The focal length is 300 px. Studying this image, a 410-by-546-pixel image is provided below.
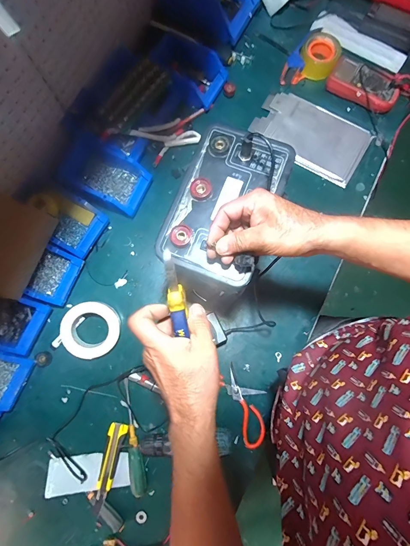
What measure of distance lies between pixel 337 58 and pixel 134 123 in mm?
540

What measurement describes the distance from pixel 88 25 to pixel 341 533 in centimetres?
90.5

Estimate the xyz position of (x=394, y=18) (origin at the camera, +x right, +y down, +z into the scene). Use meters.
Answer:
(0.481, -0.646, 0.752)

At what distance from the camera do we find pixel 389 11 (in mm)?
751

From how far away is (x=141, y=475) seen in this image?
602mm

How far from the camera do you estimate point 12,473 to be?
2.044 ft

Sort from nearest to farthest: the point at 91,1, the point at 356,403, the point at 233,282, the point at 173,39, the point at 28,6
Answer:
the point at 356,403 < the point at 233,282 < the point at 28,6 < the point at 91,1 < the point at 173,39

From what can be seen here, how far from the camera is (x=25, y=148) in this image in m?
0.617

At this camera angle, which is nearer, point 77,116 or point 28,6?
point 28,6

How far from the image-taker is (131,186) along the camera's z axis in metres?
0.707

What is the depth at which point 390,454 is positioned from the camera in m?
0.206

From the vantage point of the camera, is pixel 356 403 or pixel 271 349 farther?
pixel 271 349

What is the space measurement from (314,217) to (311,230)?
0.053ft

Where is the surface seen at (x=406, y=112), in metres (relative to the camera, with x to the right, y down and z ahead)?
(0.520, -0.415, 0.765)

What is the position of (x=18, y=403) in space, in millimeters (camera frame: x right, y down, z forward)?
(-408, 287, 649)

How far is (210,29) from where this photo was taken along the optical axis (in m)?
0.751

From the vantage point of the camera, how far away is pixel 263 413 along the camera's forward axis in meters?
0.639

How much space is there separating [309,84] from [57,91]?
61.7 cm

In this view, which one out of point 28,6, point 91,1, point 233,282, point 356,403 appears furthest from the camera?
point 91,1

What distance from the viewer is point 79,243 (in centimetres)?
67.4

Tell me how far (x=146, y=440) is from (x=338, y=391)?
0.457m

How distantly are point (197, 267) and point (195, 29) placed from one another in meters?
0.708

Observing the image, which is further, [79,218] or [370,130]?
[370,130]
